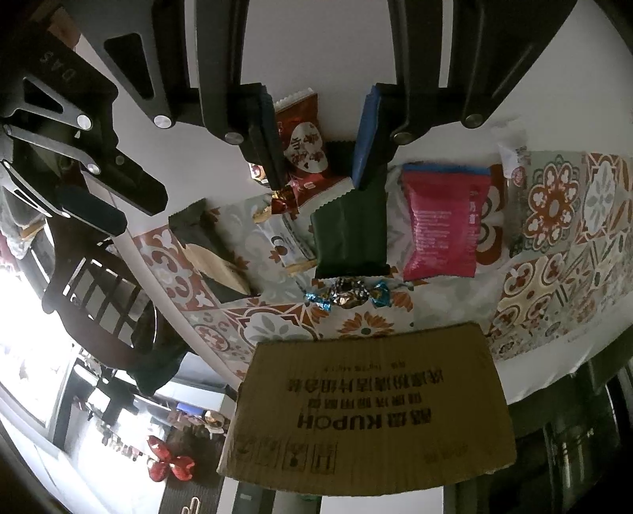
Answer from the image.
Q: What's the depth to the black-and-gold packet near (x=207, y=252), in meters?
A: Approximately 0.171 meters
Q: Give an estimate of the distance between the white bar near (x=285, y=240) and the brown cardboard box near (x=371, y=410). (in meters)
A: Approximately 0.144 meters
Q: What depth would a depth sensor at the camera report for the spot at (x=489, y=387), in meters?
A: Approximately 0.134 meters
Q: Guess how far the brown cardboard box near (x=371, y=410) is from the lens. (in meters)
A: Approximately 0.151 meters
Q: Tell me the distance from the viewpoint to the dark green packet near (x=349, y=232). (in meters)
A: Approximately 0.150 meters
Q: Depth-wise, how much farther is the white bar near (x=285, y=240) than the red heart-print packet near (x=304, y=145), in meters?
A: Approximately 0.046 meters
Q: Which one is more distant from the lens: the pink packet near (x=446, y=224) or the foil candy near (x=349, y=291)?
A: The foil candy
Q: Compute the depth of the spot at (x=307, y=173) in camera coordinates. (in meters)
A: Approximately 0.119 meters
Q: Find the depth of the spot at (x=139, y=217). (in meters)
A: Approximately 0.175 meters
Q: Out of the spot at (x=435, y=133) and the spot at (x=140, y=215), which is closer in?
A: The spot at (x=435, y=133)
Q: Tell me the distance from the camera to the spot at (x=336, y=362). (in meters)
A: Approximately 0.200 meters
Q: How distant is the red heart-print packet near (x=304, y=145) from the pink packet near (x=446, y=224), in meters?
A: Approximately 0.093 meters
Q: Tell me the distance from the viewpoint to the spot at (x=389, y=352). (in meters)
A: Approximately 0.196 meters
